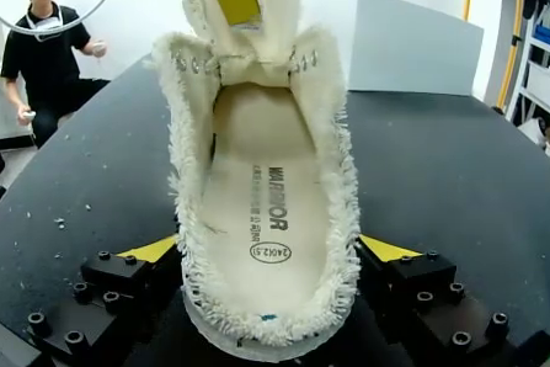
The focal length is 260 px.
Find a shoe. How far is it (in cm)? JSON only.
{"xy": [265, 174], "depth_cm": 14.1}
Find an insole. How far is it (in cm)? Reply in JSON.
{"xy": [265, 202], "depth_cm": 12.6}
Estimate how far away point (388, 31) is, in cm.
30.7
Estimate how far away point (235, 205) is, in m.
0.12
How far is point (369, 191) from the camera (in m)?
0.17
